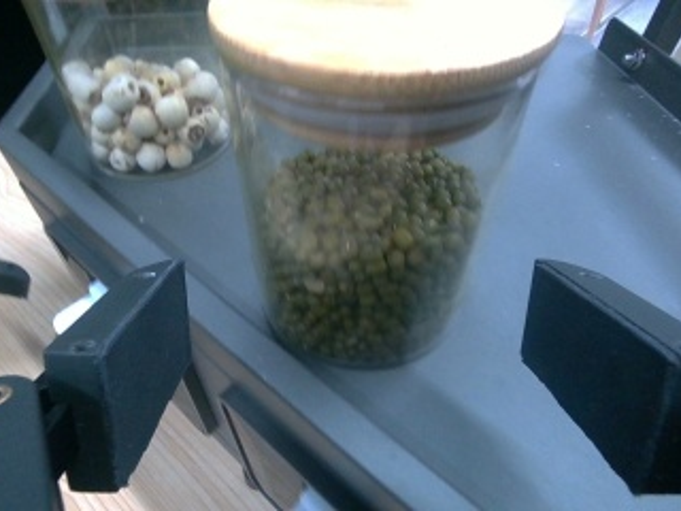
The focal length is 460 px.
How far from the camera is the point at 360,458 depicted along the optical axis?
0.102 m

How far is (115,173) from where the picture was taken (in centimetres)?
19.5

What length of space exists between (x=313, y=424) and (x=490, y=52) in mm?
85

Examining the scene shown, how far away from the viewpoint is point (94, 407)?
6.4 centimetres

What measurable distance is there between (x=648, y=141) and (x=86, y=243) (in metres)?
0.255

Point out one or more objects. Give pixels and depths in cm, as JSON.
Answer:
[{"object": "tray", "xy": [550, 192], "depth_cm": 19.8}, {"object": "green-bean jar", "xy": [367, 203], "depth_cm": 9.7}]

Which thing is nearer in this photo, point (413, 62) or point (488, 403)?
point (413, 62)

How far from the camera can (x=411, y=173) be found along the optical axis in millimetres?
92

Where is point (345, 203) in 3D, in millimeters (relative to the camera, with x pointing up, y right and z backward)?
(11, 1, -97)

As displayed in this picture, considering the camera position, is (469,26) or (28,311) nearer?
(469,26)

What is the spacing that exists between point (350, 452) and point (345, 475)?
0.045 ft

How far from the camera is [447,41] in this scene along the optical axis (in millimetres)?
79

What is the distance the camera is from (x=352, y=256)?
107mm

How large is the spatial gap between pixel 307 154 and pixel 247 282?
3.13 inches

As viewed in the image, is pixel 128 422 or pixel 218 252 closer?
pixel 128 422

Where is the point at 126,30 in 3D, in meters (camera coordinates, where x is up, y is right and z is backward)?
(0.078, -0.074, -0.156)

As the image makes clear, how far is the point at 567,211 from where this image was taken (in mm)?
190

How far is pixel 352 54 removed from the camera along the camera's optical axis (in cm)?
7.6
